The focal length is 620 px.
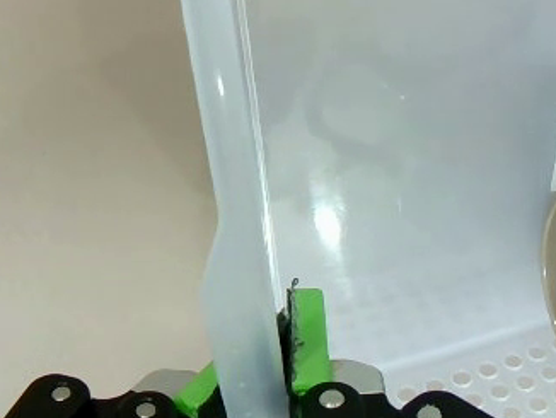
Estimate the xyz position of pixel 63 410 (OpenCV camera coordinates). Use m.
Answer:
(-0.036, 0.035, 0.099)

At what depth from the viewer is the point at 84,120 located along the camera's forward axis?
0.239 meters

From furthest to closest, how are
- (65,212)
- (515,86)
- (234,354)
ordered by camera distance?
1. (65,212)
2. (515,86)
3. (234,354)

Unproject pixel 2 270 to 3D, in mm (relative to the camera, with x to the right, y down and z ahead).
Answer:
(-138, 33, 290)

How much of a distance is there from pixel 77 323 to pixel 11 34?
0.509 feet

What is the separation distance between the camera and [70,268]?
0.287 metres

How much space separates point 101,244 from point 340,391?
7.62 inches

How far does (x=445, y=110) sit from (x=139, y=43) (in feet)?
0.371

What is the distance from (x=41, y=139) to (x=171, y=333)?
120mm

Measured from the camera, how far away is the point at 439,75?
193 millimetres

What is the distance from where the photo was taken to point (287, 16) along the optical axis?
0.173m

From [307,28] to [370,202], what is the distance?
0.068 metres

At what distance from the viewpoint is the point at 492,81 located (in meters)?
0.197

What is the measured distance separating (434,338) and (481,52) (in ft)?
0.400

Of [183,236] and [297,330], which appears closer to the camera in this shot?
[297,330]

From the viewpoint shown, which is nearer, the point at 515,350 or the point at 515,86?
the point at 515,86

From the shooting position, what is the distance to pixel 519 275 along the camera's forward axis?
247 millimetres

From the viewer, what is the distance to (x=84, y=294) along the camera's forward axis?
0.296m

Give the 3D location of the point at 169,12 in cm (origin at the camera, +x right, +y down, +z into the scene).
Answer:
(-3.9, -7.0, 21.2)

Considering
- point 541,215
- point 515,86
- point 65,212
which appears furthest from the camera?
point 65,212

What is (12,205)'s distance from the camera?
26.6 centimetres

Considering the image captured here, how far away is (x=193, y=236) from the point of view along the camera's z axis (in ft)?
0.887

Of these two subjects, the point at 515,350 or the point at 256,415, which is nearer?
the point at 256,415
